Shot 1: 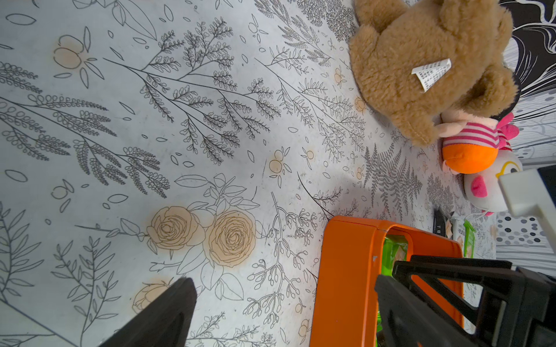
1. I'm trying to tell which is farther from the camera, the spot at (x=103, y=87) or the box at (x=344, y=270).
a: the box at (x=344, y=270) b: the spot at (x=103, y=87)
a: the box at (x=344, y=270)
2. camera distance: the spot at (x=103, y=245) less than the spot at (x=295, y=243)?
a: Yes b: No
a: Yes
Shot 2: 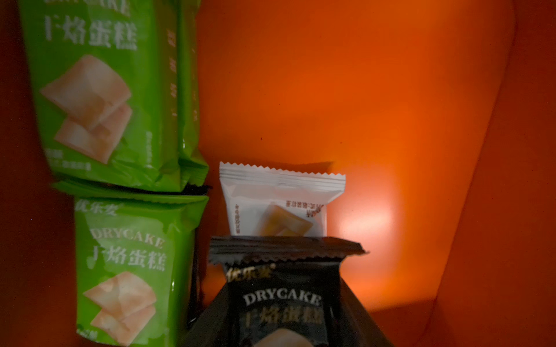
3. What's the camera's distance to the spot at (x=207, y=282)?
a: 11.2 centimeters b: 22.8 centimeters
a: 11.2 centimeters
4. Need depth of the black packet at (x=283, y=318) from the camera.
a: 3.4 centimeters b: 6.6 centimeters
b: 6.6 centimeters
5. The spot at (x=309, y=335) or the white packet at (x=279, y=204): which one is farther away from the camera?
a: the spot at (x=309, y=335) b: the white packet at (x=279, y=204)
b: the white packet at (x=279, y=204)
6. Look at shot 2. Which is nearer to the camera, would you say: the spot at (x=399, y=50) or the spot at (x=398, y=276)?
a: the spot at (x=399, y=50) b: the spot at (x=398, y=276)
a: the spot at (x=399, y=50)
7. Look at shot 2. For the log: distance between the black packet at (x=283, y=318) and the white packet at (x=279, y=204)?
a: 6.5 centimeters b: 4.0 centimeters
b: 4.0 centimeters
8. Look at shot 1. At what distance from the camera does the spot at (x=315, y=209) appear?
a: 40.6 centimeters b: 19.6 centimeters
b: 19.6 centimeters
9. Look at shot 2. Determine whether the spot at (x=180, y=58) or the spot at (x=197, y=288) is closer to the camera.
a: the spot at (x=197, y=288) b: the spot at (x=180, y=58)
b: the spot at (x=180, y=58)
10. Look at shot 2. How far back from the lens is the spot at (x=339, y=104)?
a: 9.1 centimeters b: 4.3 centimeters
a: 9.1 centimeters
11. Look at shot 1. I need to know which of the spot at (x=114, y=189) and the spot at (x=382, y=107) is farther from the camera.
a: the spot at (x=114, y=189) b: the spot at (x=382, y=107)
b: the spot at (x=382, y=107)
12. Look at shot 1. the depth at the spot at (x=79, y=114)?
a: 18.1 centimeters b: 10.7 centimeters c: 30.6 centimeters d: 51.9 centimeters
b: 10.7 centimeters
